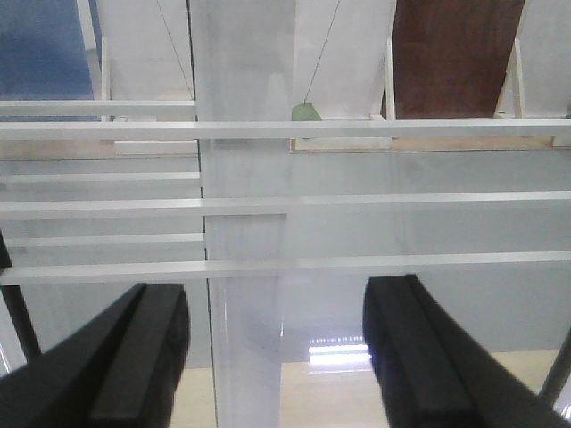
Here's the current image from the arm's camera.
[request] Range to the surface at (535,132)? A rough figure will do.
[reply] 36 centimetres
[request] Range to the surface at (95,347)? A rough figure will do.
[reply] 9 centimetres
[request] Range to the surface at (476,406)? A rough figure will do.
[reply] 7 centimetres
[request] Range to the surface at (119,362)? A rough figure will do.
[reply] 9 centimetres
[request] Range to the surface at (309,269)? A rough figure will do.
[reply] 41 centimetres
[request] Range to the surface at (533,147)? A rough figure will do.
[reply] 36 centimetres
